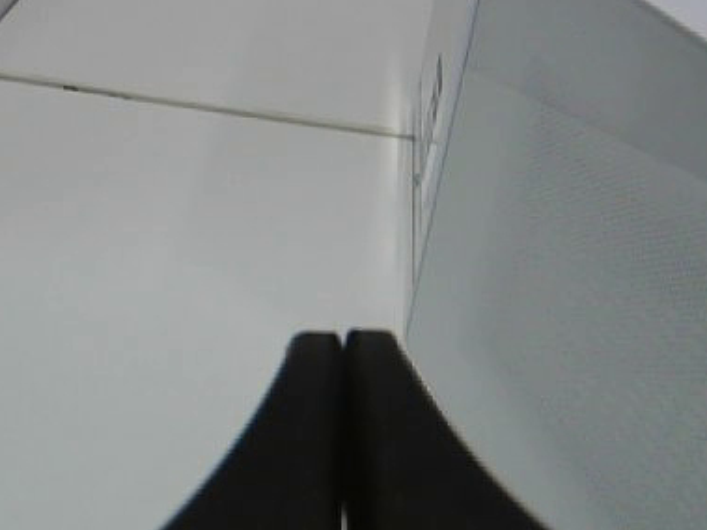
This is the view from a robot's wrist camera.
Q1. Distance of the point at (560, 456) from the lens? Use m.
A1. 0.354 m

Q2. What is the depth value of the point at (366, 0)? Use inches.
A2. 32.3 in

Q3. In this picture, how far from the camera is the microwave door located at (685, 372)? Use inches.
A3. 11.0 in

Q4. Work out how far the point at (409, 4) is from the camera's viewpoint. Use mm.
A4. 823 mm

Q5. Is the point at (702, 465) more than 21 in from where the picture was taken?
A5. nope

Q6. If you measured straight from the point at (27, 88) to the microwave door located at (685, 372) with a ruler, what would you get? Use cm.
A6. 52.1 cm

